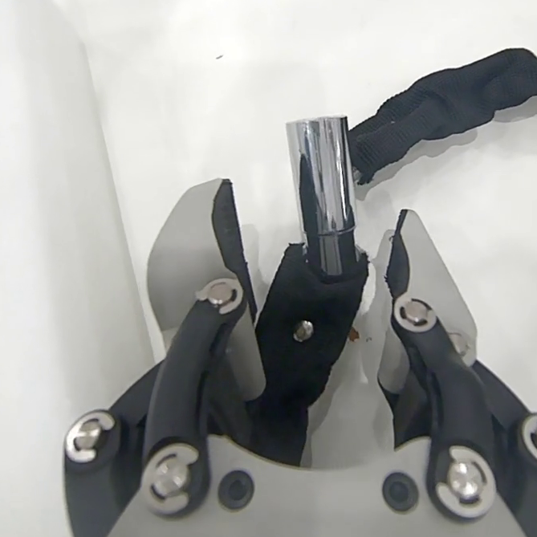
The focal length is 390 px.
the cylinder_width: 0.7 in.
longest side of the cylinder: 1.9 in.
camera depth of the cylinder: 4.6 in.
